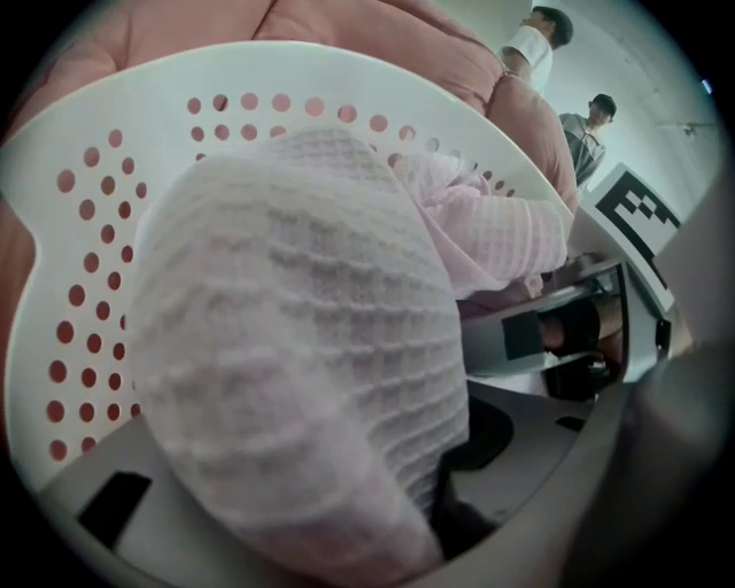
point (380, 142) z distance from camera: 0.17 m
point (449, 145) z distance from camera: 0.18 m
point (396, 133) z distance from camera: 0.17 m
